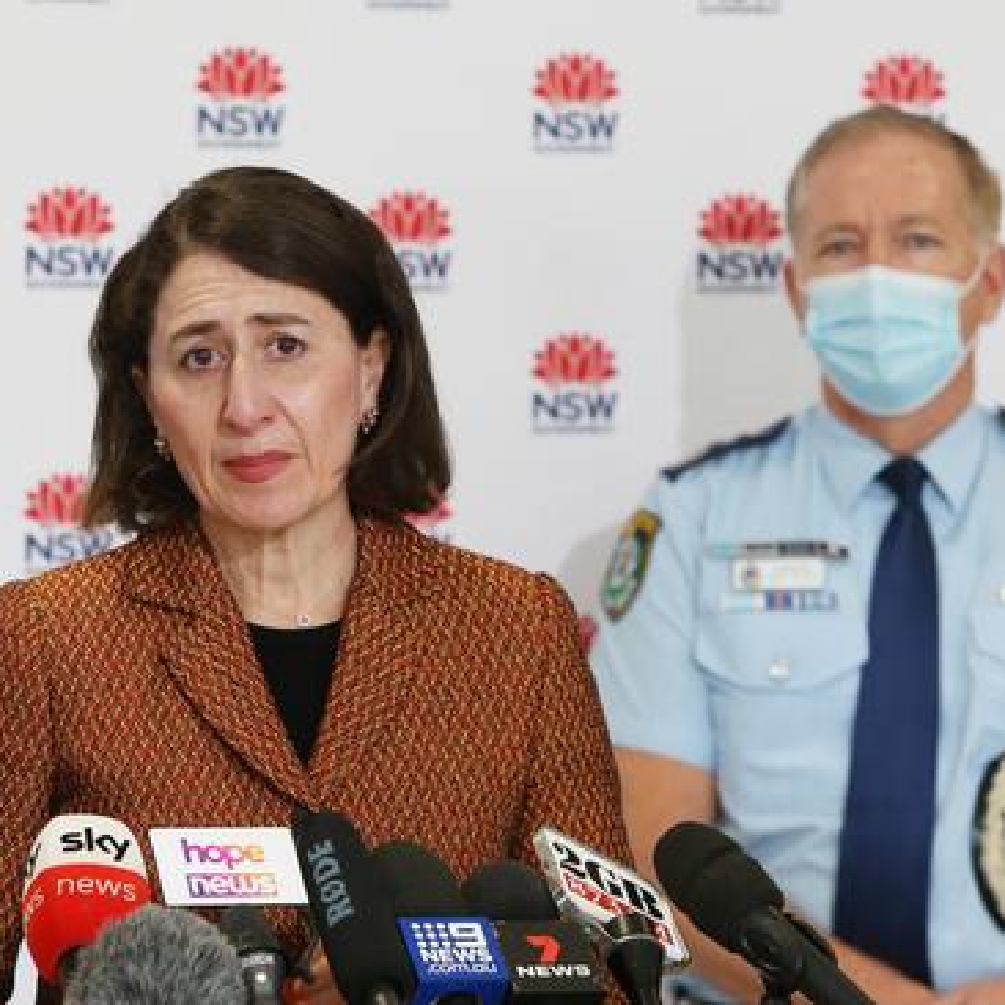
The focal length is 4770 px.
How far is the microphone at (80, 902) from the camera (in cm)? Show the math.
Opposite edges: (60, 814), (60, 985)
Real size across the view: about 11.3 cm
Size in the image = 985 - 814 = 171 px
Distance from the camera = focal length * real size / size in the image = 4770 * 11.3 / 171 = 315.2 cm
